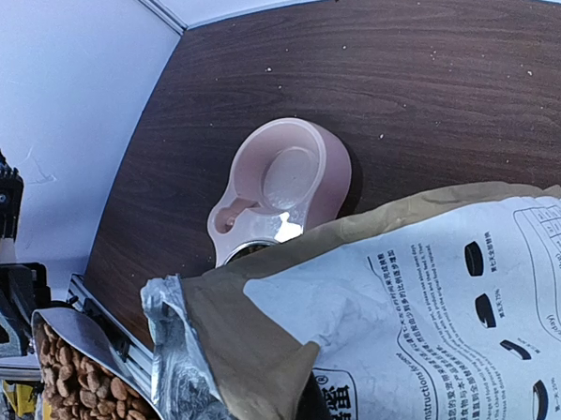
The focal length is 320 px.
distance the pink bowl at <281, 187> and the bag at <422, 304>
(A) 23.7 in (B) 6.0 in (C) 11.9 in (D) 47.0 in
(C)
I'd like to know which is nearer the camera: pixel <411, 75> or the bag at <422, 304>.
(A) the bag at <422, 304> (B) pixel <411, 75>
(A)
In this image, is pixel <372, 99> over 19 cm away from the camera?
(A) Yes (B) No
(A)
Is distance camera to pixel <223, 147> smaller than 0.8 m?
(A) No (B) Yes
(B)
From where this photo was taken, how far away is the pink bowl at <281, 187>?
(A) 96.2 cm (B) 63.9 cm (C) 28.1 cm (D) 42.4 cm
(D)
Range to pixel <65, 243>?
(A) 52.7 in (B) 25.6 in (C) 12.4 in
(B)
